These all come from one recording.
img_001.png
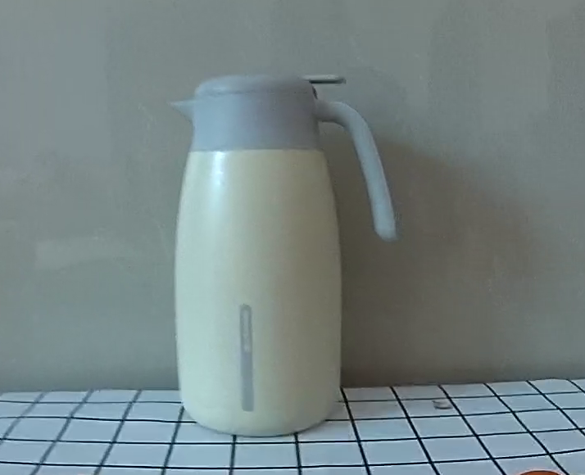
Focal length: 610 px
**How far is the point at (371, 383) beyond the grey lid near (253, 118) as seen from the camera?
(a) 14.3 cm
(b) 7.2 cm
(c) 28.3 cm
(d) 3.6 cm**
a

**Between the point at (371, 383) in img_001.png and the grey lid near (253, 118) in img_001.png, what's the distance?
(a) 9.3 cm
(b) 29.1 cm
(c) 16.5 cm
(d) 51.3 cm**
b

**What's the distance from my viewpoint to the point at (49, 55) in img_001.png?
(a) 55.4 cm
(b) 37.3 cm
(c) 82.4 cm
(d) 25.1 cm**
a

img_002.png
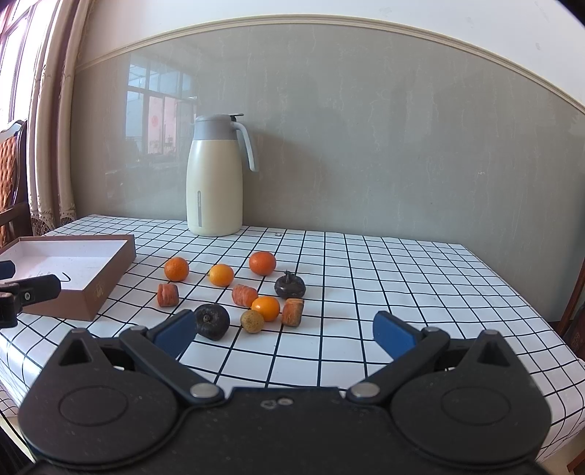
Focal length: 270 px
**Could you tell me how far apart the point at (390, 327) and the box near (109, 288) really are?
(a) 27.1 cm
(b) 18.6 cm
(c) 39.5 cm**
c

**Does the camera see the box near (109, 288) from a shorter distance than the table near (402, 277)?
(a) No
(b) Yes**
b

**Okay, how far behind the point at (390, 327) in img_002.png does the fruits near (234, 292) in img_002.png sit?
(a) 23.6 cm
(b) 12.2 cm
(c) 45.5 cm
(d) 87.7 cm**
a

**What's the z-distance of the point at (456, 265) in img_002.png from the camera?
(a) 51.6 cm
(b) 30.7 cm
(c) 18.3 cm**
a

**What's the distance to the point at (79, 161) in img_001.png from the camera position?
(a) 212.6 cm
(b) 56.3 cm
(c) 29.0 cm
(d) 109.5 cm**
b

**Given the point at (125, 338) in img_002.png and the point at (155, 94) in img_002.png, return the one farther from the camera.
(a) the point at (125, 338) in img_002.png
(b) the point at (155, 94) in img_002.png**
b

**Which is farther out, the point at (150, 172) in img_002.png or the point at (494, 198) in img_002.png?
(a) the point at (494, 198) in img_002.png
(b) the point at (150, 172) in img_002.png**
b

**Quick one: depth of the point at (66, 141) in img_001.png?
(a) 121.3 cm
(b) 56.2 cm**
b

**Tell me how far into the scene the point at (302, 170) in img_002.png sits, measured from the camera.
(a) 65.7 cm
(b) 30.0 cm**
a

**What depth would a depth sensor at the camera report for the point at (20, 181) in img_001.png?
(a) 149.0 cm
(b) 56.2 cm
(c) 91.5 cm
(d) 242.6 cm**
b

